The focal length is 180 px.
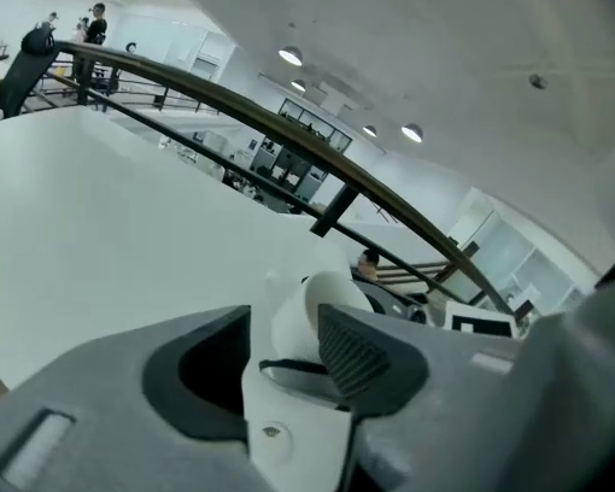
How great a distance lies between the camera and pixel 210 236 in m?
0.335

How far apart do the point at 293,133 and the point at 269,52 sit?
5.340 meters

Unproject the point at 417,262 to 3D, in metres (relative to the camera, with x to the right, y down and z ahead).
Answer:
(1.788, 0.297, 2.797)

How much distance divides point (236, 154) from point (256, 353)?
708.3cm

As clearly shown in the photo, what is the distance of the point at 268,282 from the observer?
0.351m

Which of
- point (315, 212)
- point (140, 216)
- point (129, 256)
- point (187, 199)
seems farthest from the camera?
point (315, 212)

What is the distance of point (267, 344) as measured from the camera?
0.855 ft

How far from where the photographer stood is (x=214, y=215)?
384 millimetres

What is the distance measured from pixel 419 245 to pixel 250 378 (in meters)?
3.019

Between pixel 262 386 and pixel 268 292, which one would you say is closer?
pixel 262 386

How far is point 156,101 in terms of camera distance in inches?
77.14

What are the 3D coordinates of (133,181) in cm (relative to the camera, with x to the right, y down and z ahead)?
(-38.2, -13.1, 28.1)

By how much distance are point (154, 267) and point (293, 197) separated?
52.9cm

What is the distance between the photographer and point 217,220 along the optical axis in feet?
1.248

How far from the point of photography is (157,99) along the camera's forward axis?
1.946 meters

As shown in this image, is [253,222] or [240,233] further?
[253,222]

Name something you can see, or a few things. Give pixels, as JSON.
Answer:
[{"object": "cup", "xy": [328, 291]}]

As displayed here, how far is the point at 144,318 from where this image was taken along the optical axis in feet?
0.566
